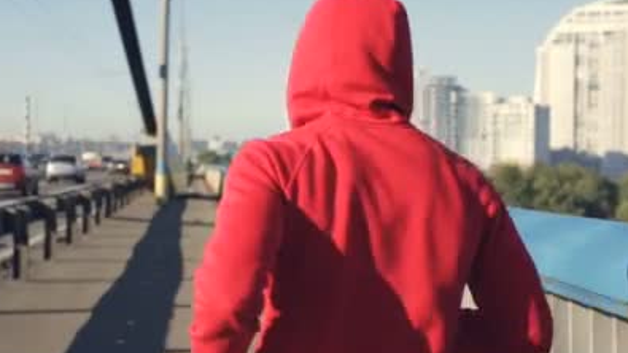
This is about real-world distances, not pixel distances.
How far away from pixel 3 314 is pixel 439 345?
837cm

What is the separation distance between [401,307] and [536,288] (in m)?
0.41

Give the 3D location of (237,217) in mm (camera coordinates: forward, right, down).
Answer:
(2137, -150, 80)

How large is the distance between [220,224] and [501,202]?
67 cm

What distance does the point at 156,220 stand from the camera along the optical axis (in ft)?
84.5

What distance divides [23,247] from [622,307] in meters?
10.3

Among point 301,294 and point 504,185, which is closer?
point 301,294

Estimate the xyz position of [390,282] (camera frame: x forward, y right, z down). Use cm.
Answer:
(222, 15, 21)

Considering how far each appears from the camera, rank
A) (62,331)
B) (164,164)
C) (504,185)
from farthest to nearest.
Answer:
(164,164)
(504,185)
(62,331)

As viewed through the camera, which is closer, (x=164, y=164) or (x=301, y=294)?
(x=301, y=294)

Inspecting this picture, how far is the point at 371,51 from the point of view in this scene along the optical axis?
7.77ft

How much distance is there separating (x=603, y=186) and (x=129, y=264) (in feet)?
54.1

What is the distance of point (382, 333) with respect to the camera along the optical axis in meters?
2.23

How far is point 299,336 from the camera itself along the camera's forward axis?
7.36 ft

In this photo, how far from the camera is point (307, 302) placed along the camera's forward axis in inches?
87.7

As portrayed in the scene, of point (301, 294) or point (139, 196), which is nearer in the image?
point (301, 294)

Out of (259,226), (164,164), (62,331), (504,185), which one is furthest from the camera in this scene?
(164,164)

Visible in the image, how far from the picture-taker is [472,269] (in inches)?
97.2

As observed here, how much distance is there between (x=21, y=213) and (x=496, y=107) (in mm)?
52739

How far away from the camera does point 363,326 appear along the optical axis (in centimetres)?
222

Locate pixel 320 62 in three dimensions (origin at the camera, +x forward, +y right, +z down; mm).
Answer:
(2389, 14, -249)

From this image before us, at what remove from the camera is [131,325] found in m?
9.46

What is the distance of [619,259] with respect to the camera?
3305mm
